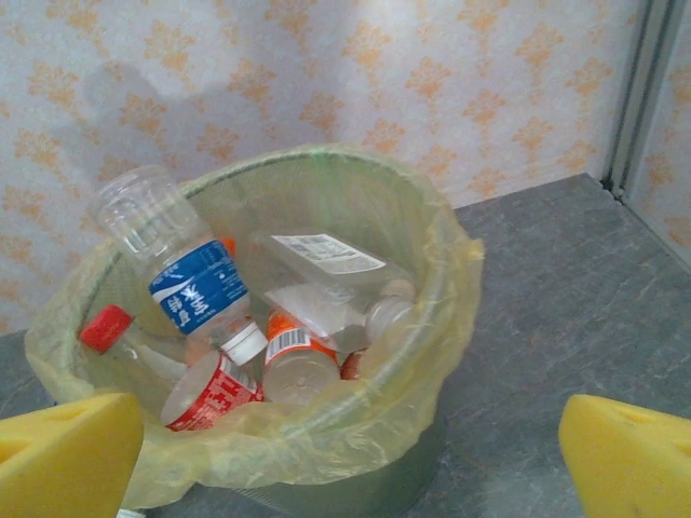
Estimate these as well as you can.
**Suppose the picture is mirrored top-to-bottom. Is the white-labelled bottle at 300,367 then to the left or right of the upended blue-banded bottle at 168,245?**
right

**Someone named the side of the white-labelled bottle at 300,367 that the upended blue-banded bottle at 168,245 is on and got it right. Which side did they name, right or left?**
left

